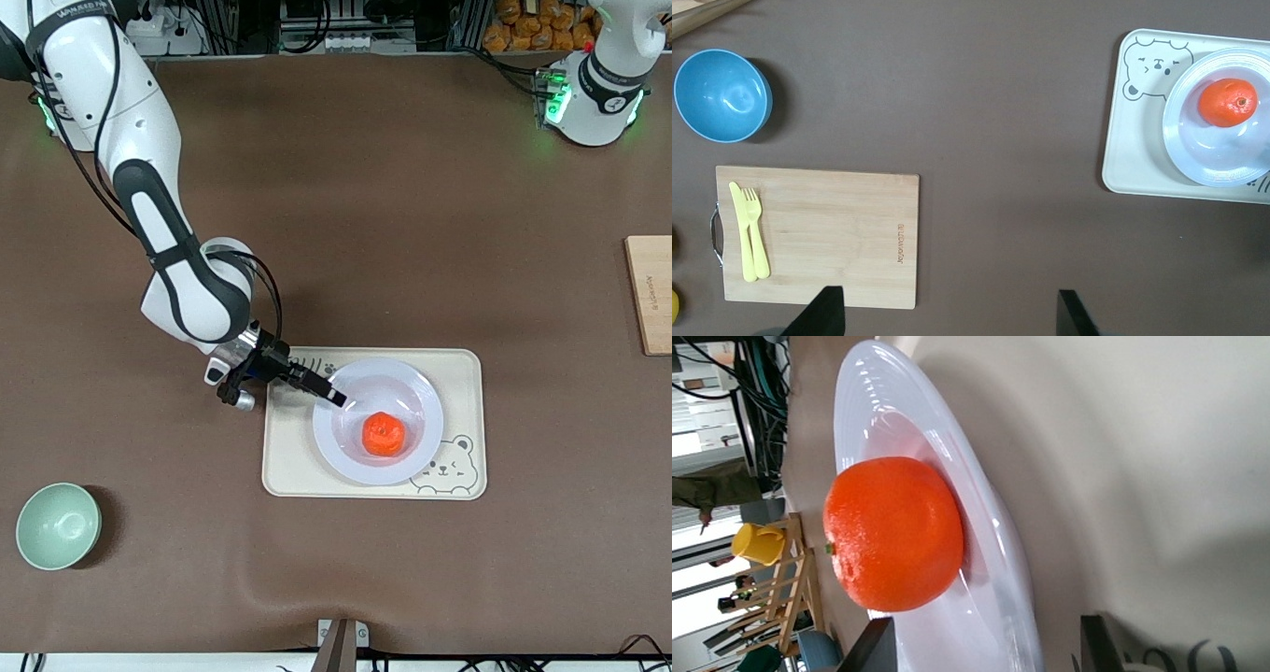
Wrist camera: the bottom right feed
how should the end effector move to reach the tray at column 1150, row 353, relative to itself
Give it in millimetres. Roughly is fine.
right: 43; up: 92; back: 37

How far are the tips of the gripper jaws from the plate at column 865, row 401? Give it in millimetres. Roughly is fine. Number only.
126

